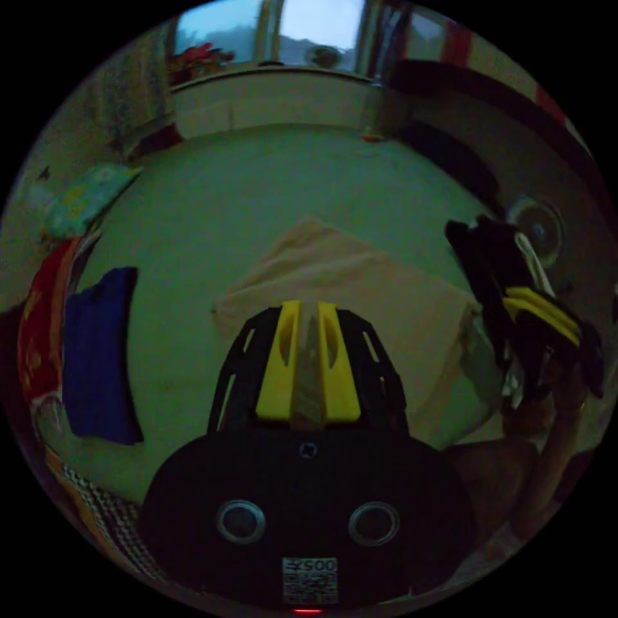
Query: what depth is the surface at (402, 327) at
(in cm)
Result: 40.7
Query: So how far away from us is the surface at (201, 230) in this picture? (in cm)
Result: 48.7
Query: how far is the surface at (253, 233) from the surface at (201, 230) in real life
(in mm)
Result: 187
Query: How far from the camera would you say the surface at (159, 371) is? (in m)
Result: 0.324
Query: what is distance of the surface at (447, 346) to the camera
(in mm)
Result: 402
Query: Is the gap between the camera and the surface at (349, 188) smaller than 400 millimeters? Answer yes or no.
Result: no
